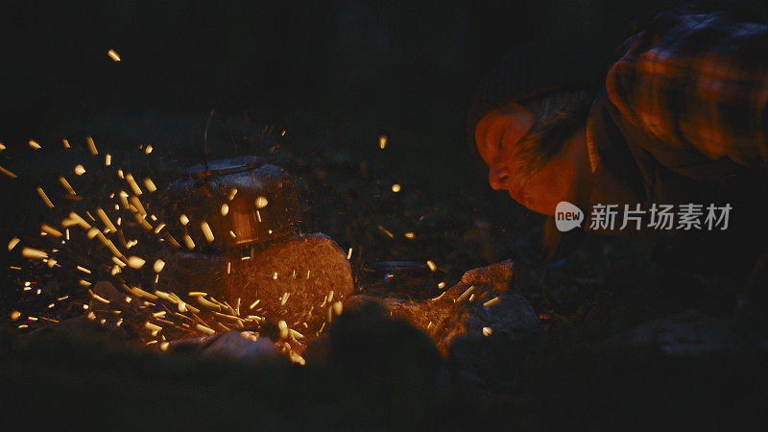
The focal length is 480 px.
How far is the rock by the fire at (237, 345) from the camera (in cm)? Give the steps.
Opposite edges: (204, 349), (281, 354)
Real span ~ 33.8 cm
Span in the image = sqrt((281 - 204)**2 + (354 - 349)**2) = 77 px
Distance = focal length * real span / span in the image = 480 * 33.8 / 77 = 210.7 cm
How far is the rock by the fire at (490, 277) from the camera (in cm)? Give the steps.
Opposite edges: (459, 282), (514, 267)
Real span ~ 40.6 cm
Span in the image = sqrt((514 - 459)**2 + (282 - 267)**2) = 57 px
Distance = focal length * real span / span in the image = 480 * 40.6 / 57 = 341.9 cm
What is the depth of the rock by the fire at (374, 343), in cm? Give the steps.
Opposite edges: (312, 341), (438, 385)
Real span ~ 31.2 cm
Span in the image = sqrt((438 - 312)**2 + (385 - 341)**2) = 133 px
Distance = focal length * real span / span in the image = 480 * 31.2 / 133 = 112.6 cm
